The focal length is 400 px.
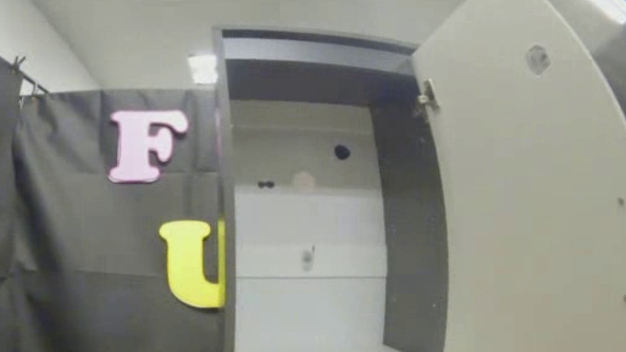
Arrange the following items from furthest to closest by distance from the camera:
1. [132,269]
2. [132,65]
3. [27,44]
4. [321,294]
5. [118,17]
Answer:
[132,65], [118,17], [27,44], [132,269], [321,294]

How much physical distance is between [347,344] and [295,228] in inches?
12.35

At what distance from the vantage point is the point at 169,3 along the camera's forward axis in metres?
2.471

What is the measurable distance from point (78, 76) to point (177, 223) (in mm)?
2278

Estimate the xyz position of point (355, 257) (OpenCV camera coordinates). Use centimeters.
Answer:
(10.2, 19.9, 87.1)

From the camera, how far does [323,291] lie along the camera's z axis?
0.825m

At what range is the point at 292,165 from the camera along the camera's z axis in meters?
0.906

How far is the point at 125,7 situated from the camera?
238.8 cm

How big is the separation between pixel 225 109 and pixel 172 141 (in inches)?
34.49

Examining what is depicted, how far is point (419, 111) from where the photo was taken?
741 mm

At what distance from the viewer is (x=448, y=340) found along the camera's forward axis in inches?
22.32

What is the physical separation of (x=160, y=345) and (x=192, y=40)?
9.096 ft

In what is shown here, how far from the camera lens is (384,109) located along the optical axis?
904 mm

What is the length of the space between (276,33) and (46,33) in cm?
235.8

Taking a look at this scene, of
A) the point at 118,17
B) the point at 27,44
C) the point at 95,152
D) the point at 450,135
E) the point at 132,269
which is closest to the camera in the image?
the point at 450,135

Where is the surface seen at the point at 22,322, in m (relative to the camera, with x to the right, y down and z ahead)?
(-0.825, 0.470, 0.816)

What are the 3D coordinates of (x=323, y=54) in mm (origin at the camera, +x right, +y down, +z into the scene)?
(41, -257, 710)

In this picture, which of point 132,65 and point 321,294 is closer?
point 321,294

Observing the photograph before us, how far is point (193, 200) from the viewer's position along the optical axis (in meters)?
1.294

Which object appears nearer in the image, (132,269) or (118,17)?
(132,269)

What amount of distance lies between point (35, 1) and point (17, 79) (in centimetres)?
141.7

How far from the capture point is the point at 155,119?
1.392 metres

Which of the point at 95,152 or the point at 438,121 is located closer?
the point at 438,121
